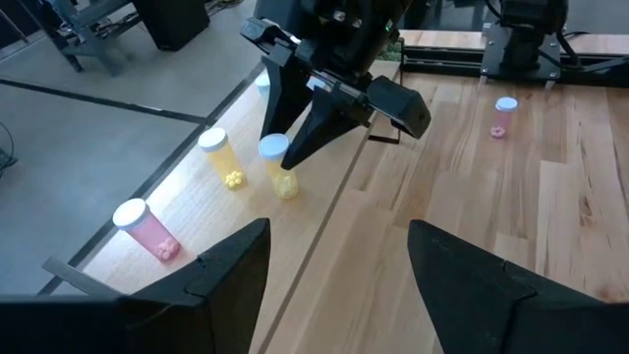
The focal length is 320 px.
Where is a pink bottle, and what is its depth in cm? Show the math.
Position in the image: (136, 220)
Endpoints: (137, 241), (158, 220)
Apparent span = √((158 - 137)² + (241 - 220)²) = 30 px
Physical span ≈ 2.3 cm
Distance = focal length · physical span / apparent span = 320 · 2.3 / 30 = 24.5 cm
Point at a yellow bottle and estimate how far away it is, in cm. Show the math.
Position in the image: (214, 146)
Endpoints: (212, 165), (234, 154)
Apparent span = √((234 - 212)² + (165 - 154)²) = 25 px
Physical span ≈ 2.4 cm
Distance = focal length · physical span / apparent span = 320 · 2.4 / 25 = 30.7 cm
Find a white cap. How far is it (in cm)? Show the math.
Position in the image: (273, 144)
Endpoints: (258, 147), (288, 147)
Apparent span = 288 - 258 = 30 px
Physical span ≈ 2.5 cm
Distance = focal length · physical span / apparent span = 320 · 2.5 / 30 = 26.7 cm
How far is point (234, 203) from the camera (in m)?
0.318
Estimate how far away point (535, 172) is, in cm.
45.1
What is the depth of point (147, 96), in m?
2.537
